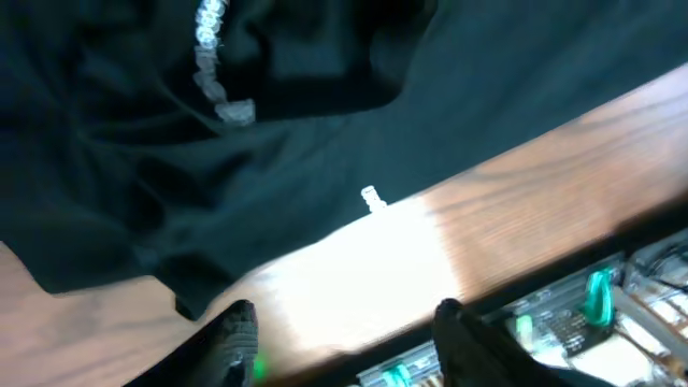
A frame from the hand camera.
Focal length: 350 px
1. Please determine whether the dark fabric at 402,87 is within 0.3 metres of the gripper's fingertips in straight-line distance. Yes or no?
yes
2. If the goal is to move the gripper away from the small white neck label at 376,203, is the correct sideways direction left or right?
left
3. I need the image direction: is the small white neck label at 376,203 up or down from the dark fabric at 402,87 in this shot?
down
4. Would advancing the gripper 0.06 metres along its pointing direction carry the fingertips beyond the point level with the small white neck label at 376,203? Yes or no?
no
